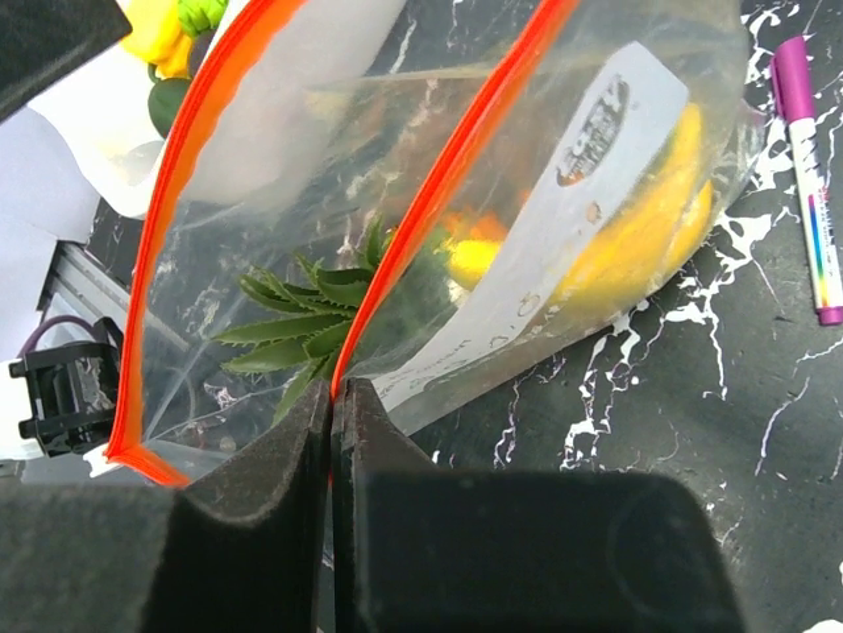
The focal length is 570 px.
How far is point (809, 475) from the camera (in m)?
0.270
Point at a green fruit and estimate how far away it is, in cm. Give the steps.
Location: (166, 95)
Edges: (154, 124), (174, 78)
Size in the image = √((174 − 154)² + (124 − 78)²) = 50 px
True size ≈ 4.5 cm
Depth = focal length × true size / size in the image = 570 × 4.5 / 50 = 51.3 cm
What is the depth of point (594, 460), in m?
0.327
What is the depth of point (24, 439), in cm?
39.6
